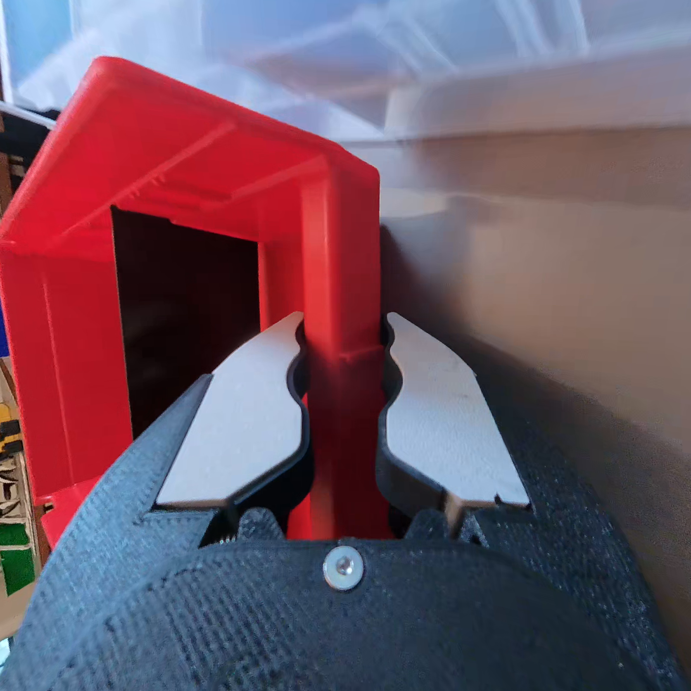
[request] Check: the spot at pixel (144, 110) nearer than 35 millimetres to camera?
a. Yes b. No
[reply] b.
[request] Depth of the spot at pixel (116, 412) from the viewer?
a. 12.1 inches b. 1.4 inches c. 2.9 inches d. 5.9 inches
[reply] a.
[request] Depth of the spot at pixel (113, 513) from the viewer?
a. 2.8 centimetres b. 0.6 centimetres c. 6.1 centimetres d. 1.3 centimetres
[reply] c.
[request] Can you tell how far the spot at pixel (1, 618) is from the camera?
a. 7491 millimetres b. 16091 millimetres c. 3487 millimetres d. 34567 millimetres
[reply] c.
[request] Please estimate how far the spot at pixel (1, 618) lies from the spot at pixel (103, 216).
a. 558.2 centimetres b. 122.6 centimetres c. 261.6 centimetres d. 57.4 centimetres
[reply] a.
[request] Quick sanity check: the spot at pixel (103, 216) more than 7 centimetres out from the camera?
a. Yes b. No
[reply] a.
